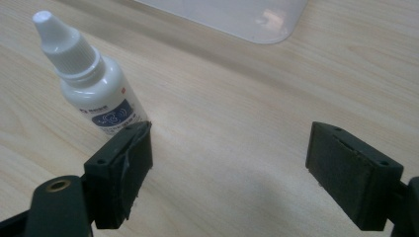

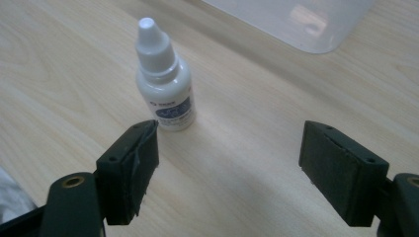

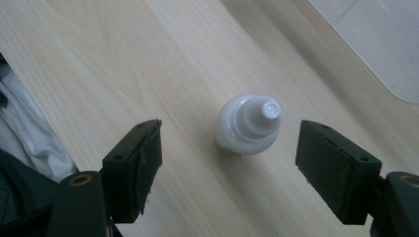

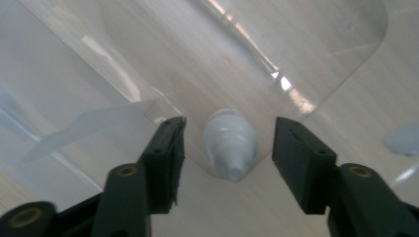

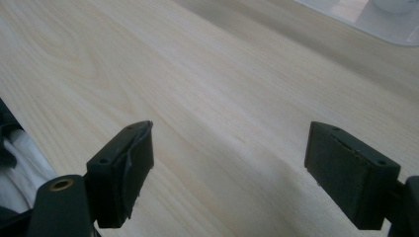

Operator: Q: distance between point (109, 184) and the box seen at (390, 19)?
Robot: About 208 millimeters apart.
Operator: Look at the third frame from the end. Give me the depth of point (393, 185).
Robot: That's 60 millimeters.
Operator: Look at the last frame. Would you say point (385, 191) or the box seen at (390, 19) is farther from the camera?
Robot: The more distant is the box seen at (390, 19).
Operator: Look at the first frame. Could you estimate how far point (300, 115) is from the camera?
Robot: About 150 millimeters.
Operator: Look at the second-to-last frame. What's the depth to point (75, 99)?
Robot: Close to 167 millimeters.
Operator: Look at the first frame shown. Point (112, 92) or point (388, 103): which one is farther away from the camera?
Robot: That's point (388, 103).
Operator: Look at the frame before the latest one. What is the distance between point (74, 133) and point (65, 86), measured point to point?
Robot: The distance is about 38 millimeters.
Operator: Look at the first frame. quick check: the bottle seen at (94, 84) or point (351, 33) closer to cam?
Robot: The bottle seen at (94, 84), I think.
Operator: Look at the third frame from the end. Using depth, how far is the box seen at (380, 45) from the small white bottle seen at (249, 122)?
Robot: Best guess: 157 millimeters.
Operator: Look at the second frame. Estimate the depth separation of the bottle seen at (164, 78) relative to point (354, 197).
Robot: About 38 millimeters.
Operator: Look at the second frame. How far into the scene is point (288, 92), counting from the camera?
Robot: I'd estimate 168 millimeters.
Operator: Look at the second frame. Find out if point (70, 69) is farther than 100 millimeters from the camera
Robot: yes
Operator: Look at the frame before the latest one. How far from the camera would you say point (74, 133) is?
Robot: The depth is 172 millimeters.
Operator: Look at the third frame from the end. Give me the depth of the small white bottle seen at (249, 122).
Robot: Looks like 83 millimeters.
